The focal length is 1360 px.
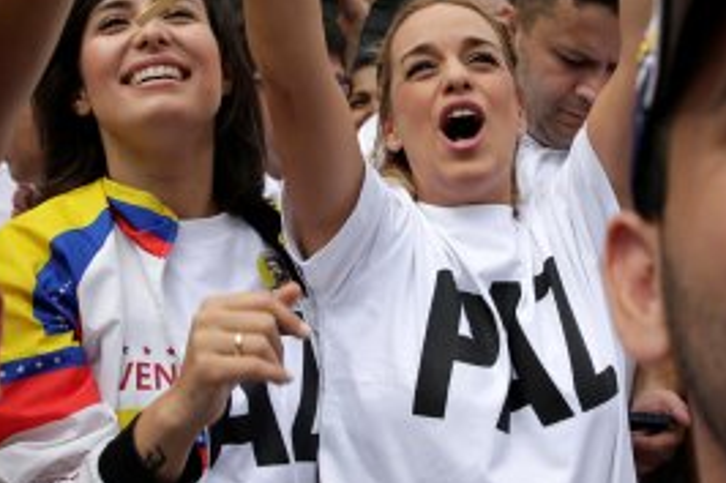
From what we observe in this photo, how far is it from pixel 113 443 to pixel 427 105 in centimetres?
119

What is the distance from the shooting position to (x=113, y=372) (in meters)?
2.50

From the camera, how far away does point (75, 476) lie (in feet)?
7.57

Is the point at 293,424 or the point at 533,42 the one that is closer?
the point at 293,424

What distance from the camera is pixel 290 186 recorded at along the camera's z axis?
8.54 ft

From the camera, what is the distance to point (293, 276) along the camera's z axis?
2.84 metres

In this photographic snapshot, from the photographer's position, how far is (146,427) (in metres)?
2.22

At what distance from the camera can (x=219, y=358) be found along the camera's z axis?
7.18ft

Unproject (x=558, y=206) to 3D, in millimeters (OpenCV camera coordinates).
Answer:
(425, -77, 2951)

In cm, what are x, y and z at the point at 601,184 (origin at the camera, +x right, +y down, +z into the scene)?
(50, -12, 285)

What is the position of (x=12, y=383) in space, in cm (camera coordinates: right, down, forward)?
(-59, 24, 238)

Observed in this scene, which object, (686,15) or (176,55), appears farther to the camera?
(176,55)

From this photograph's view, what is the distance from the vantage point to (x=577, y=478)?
2.56m

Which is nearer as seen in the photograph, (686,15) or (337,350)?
(686,15)

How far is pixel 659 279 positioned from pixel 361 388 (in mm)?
1285

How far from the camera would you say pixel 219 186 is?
3017 mm

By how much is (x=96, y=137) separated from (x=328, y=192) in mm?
733

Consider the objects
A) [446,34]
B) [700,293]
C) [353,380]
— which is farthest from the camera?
[446,34]

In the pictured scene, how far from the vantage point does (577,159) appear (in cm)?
291

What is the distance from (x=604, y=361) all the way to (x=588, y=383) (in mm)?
81

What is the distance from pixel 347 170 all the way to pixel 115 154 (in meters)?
0.58

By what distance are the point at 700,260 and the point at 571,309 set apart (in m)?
1.58

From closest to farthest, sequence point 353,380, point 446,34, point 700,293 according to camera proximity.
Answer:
point 700,293
point 353,380
point 446,34
